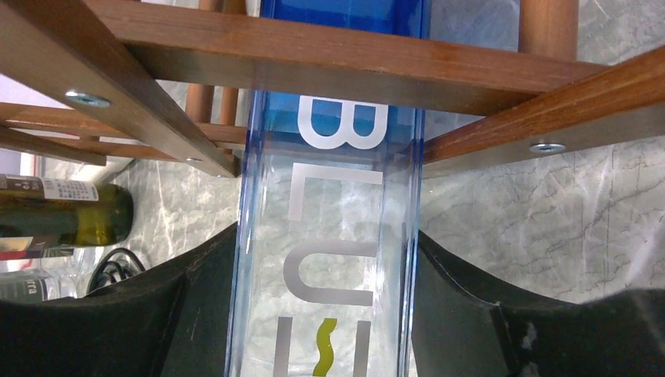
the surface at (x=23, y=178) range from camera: 32.4 cm
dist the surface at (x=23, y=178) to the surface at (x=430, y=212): 38.0 cm
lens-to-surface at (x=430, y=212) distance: 18.5 cm
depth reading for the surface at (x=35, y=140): 20.8 cm
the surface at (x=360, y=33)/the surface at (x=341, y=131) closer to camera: the surface at (x=360, y=33)
